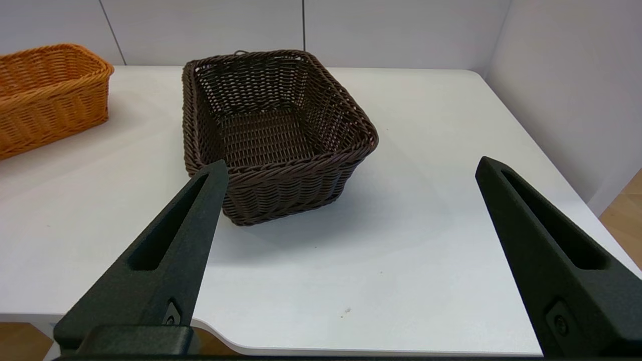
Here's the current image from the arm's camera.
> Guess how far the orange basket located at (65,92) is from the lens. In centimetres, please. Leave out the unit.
46.2
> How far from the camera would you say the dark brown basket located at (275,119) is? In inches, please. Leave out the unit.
21.1
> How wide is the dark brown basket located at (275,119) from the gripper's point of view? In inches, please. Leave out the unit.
8.1
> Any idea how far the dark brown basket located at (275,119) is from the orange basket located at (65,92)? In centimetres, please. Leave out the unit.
30.1
